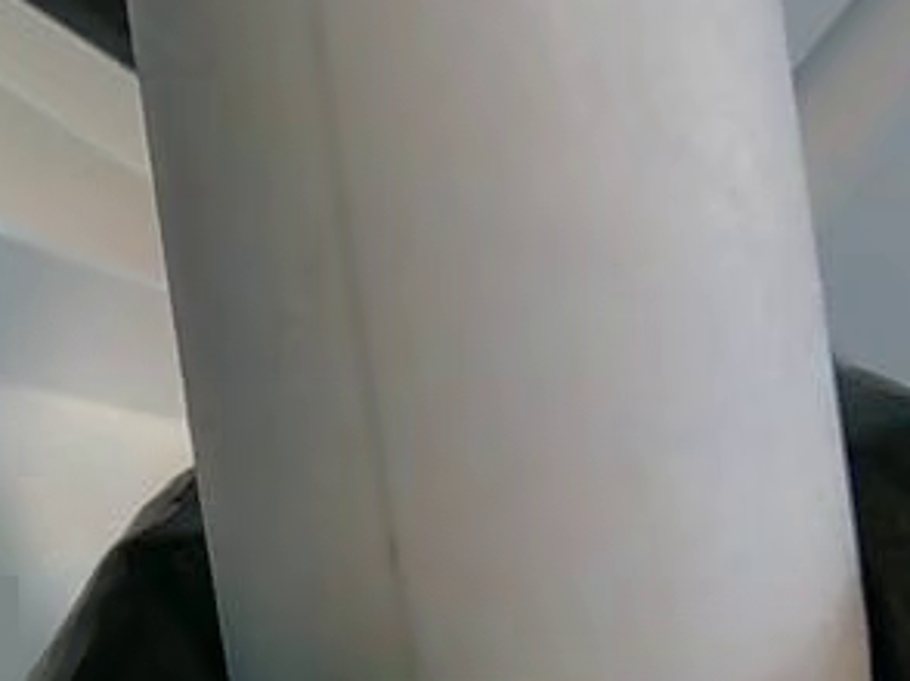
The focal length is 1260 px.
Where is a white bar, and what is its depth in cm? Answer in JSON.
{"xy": [472, 128], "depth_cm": 5.8}
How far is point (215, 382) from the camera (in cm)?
6.2
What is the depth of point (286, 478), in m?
0.060
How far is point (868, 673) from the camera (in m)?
0.064
